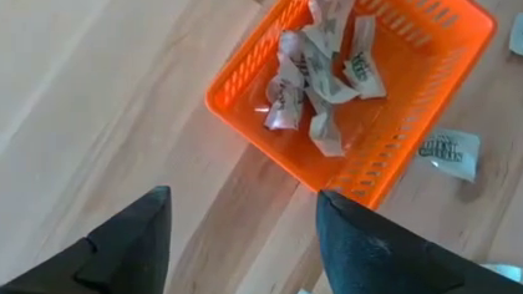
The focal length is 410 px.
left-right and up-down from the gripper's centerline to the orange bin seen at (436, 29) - right 0.139 meters / up 0.034 meters
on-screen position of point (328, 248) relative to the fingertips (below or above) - below
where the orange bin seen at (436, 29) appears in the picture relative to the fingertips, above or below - above
